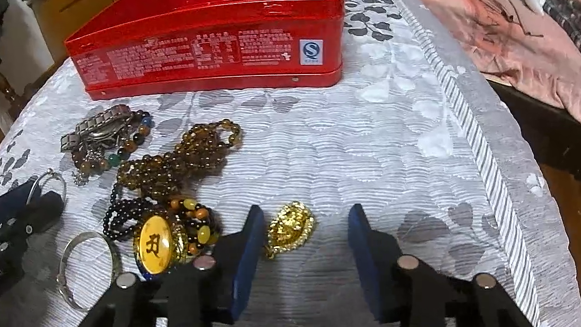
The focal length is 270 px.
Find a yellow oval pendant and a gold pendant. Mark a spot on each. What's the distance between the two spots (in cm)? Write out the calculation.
Yellow oval pendant: at (153, 248), depth: about 10.3 cm
Gold pendant: at (292, 227), depth: about 11.9 cm
Offset across the image: about 6.5 cm
Depth offset = 11.9 - 10.3 = 1.6 cm
Total distance = sqrt(offset across the image^2 + depth offset^2) = sqrt(6.5^2 + 1.6^2) = 6.7 cm
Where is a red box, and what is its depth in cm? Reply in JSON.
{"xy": [258, 20], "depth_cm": 15.2}
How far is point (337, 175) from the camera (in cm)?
14.2
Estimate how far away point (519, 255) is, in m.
0.10
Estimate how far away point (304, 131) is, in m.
0.16
